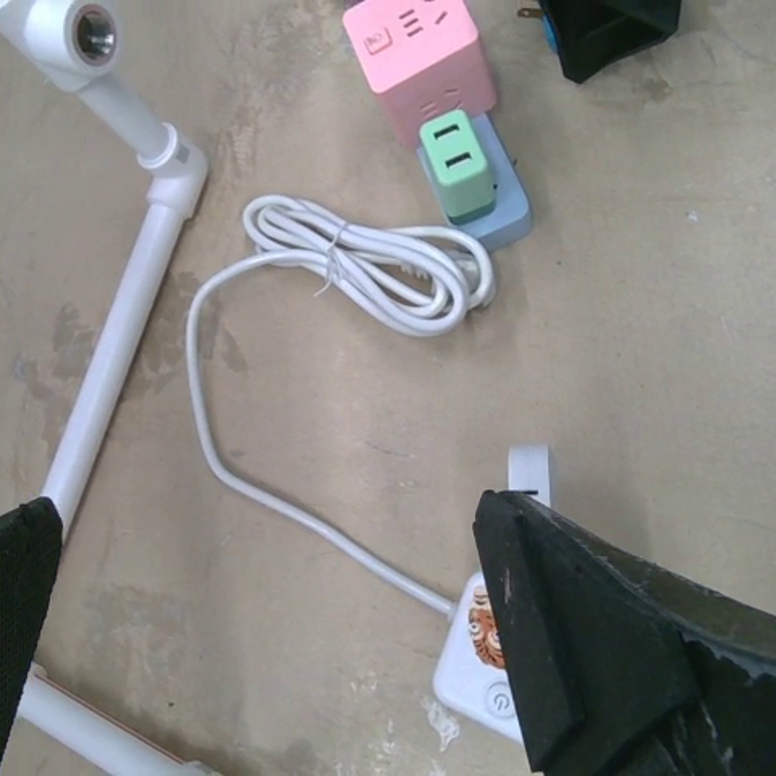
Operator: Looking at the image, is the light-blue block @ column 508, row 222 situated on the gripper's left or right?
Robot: right
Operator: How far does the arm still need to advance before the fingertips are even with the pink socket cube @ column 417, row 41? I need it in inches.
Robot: roughly 11.2 in
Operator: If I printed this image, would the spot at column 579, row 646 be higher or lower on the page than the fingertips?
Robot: lower
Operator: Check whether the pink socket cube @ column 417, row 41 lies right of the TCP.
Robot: yes
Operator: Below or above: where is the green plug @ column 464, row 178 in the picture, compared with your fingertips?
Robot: above
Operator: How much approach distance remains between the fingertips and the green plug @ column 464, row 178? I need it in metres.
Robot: roughly 0.224 m
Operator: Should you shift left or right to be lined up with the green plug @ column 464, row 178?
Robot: right
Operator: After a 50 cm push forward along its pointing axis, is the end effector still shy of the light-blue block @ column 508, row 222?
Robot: no
